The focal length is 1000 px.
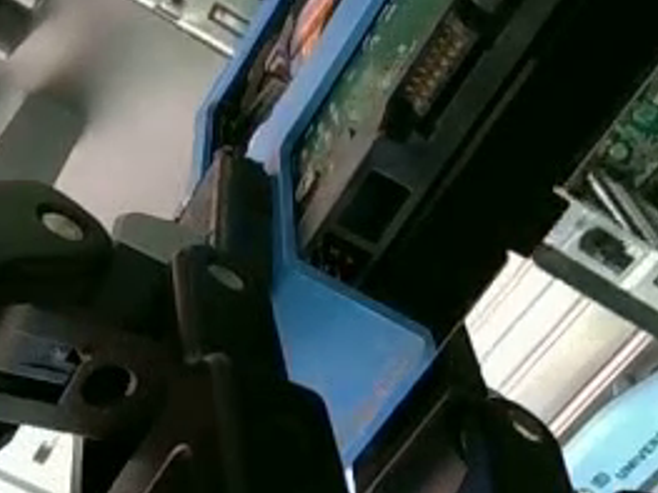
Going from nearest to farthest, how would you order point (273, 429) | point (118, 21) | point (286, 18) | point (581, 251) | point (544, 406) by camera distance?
point (273, 429)
point (286, 18)
point (581, 251)
point (118, 21)
point (544, 406)

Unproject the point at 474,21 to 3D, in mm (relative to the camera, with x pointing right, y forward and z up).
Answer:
(19, 134, 29)

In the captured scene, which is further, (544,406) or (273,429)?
(544,406)

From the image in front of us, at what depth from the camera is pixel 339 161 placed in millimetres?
149

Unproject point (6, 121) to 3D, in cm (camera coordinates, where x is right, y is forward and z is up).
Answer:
(-15.2, 46.4, 5.9)

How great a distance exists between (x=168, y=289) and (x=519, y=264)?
411 millimetres

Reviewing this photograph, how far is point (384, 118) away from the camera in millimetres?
140

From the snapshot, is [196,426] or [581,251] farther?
[581,251]

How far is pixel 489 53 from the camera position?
0.14 metres

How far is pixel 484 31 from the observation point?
135mm

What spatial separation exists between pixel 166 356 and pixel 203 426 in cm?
1.9

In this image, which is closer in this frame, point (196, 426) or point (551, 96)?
point (196, 426)

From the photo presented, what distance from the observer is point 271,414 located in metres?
0.09

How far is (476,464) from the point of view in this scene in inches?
4.85

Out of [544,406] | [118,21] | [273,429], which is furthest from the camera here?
[544,406]

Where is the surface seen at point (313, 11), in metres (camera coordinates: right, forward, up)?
(-0.003, 0.204, 0.047)

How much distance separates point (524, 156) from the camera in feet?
0.46

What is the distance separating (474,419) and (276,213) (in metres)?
0.04

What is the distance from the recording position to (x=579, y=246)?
1.051 ft

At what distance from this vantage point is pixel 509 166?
13.9 centimetres

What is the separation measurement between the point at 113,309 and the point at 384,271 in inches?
1.89

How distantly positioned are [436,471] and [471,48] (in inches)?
2.21

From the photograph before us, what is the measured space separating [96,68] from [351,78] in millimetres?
323
